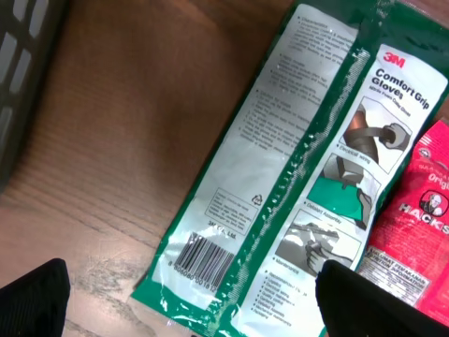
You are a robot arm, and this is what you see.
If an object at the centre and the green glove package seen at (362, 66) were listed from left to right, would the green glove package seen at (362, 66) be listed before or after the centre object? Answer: after
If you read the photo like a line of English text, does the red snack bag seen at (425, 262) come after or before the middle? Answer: after
